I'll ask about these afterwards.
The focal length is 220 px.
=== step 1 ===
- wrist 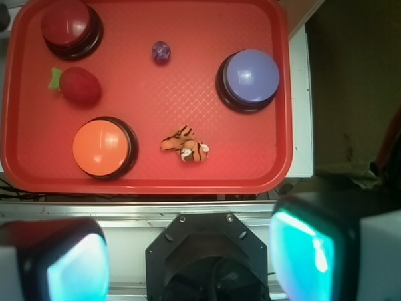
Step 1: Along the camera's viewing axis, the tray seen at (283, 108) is 307mm out.
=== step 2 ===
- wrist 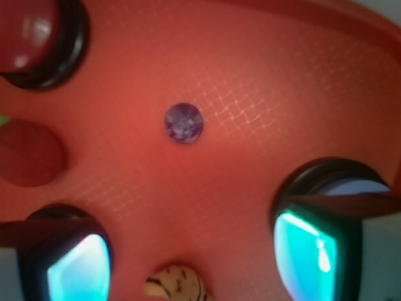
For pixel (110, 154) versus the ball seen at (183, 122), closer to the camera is the ball seen at (183, 122).
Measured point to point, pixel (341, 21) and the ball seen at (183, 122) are 127mm apart.
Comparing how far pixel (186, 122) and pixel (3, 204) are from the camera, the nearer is pixel (186, 122).
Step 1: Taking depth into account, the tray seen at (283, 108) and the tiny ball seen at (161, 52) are 183mm apart.
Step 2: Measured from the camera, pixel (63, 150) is 167mm away.
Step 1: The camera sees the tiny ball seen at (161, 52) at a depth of 286mm.
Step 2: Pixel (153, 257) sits 170mm from the camera.
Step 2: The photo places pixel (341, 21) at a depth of 141mm.
